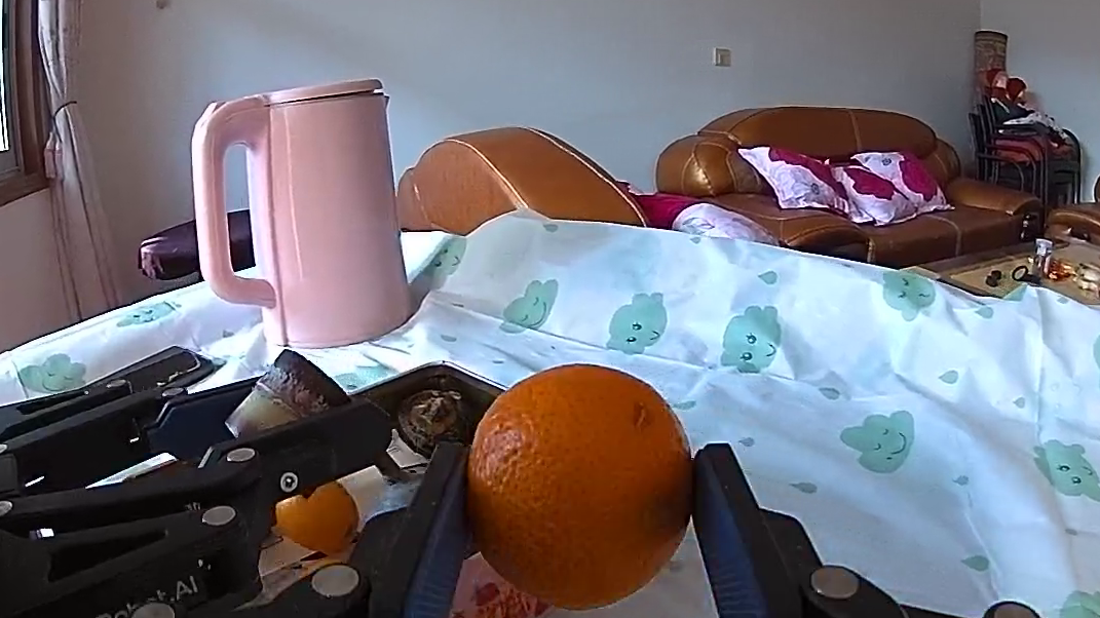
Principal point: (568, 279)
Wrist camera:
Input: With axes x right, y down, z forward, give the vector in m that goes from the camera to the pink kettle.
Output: (-0.205, -0.012, 0.488)
